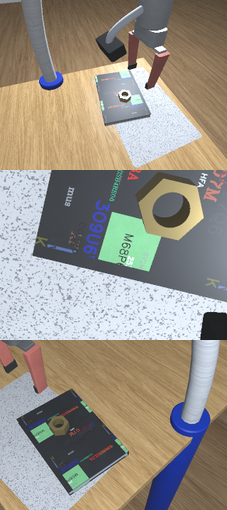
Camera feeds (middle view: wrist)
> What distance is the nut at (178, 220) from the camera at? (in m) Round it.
Depth: 0.25 meters.
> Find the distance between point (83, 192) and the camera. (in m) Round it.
Approximately 0.25 meters.
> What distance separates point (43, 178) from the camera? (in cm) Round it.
Estimated at 26 centimeters.
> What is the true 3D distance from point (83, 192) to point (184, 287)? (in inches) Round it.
Approximately 4 inches.
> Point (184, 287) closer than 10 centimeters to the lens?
No
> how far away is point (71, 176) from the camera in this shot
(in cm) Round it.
Roughly 24 centimeters.
